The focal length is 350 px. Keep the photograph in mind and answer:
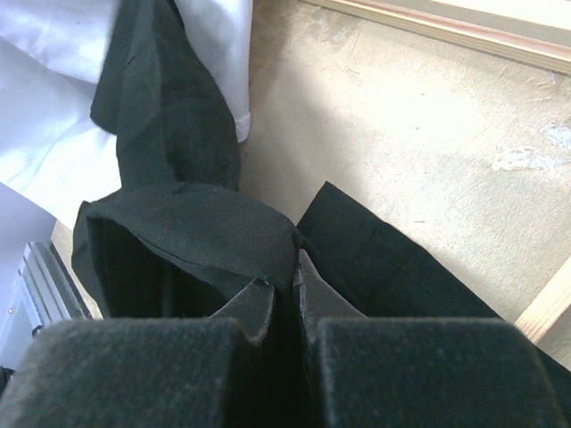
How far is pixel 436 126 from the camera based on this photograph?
0.727 feet

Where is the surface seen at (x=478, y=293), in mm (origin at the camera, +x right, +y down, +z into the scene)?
(106, 42, 196)

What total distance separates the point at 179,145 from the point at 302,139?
0.11 metres

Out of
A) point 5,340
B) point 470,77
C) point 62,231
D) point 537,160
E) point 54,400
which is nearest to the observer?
point 54,400

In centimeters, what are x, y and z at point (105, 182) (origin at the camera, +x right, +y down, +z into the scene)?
(-24.0, -4.7, 44.9)

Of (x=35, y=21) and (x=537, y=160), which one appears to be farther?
(x=35, y=21)

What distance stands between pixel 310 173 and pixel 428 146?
0.298 feet

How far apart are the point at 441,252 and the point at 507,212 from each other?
4.2 centimetres

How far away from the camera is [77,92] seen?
1.371 feet

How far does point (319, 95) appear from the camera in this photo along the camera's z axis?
0.28 meters

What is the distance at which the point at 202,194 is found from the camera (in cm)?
14.8

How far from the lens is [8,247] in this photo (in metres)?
0.59

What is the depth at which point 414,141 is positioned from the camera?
0.751 feet

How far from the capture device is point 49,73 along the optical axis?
38.6 cm

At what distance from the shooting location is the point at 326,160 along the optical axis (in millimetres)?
268

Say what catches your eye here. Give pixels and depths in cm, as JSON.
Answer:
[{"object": "shirt", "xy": [179, 236], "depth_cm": 12.5}]

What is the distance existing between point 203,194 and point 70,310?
0.47 meters

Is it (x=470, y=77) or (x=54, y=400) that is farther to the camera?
(x=470, y=77)
